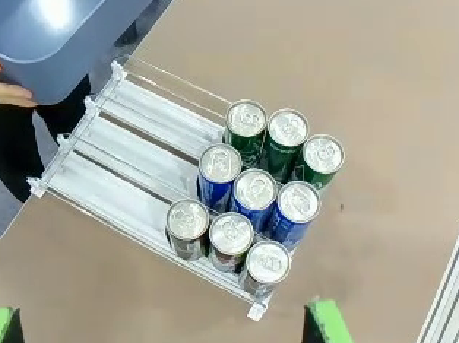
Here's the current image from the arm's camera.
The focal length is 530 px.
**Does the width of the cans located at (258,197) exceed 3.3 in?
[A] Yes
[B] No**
[B]

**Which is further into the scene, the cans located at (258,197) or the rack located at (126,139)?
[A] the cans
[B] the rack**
[B]

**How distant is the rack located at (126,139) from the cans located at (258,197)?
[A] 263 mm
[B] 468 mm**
[A]

